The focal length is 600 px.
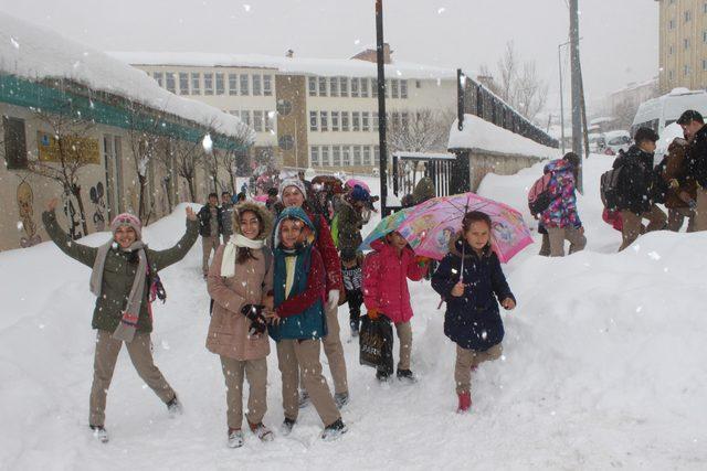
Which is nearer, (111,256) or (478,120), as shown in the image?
(111,256)

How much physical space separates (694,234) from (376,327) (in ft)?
10.8

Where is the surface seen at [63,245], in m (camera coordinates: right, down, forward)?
(-2.23, 0.08, 4.59)

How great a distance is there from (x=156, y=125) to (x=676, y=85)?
68526 millimetres

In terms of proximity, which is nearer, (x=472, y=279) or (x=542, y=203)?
(x=472, y=279)

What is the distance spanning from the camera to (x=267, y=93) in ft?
172

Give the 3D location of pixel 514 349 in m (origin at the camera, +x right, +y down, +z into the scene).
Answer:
(1.30, 0.92, 4.82)

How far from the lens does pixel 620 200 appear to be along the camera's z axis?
714 centimetres

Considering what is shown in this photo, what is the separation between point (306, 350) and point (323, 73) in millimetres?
51331

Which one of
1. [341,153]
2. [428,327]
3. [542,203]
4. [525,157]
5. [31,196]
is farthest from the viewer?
[341,153]

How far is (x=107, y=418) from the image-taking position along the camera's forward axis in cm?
496

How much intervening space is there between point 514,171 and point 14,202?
35.5ft

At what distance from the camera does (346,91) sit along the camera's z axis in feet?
180

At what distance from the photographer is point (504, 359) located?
188 inches

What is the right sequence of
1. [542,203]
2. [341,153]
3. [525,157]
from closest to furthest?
[542,203] < [525,157] < [341,153]

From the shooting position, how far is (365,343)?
5332 mm

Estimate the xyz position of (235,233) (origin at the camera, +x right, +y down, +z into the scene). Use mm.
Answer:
(-850, -16, 4316)

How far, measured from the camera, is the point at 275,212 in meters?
10.4

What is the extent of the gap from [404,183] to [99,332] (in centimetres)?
949

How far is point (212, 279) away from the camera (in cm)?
421

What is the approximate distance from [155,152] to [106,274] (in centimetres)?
1278

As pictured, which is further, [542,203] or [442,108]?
[442,108]

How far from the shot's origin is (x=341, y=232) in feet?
21.6
